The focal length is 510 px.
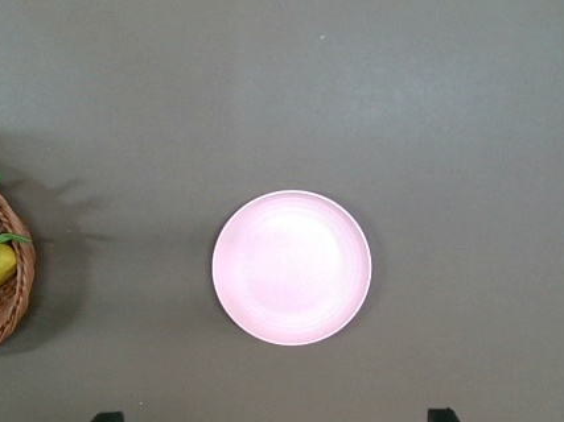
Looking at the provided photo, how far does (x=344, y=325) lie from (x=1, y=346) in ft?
1.473

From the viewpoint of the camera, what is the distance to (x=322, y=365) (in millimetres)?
668

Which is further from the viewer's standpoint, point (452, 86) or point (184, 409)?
point (184, 409)

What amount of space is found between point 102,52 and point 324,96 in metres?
0.274

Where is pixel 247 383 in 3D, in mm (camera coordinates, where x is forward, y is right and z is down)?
(674, -45, 230)

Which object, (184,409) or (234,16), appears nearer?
(234,16)

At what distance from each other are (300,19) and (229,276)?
0.326 metres

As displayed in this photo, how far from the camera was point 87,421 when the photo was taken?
68.6 cm

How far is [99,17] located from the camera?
0.634 m

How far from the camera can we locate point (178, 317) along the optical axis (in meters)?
0.668

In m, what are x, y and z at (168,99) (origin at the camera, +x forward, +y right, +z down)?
(0.641, -0.138, -0.136)

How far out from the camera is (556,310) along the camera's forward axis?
651mm

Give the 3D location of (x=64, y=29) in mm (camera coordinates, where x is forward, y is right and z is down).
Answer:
(637, -261, -218)

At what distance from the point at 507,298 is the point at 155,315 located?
18.21 inches

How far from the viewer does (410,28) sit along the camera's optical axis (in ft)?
2.045

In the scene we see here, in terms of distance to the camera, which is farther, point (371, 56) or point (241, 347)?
point (241, 347)

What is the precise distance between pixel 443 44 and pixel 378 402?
0.471 m

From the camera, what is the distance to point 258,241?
25.34 inches

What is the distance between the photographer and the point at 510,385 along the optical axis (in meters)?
0.663

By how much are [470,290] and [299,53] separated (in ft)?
1.224

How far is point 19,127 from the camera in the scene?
650 millimetres
